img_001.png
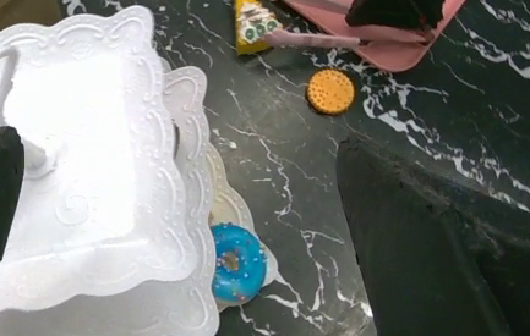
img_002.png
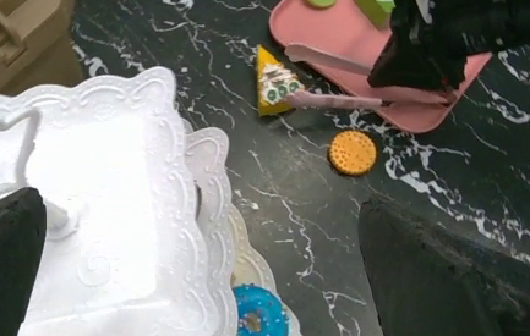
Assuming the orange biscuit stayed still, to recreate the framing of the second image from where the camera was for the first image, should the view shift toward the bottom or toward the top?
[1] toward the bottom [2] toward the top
2
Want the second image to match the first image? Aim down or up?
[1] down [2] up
1
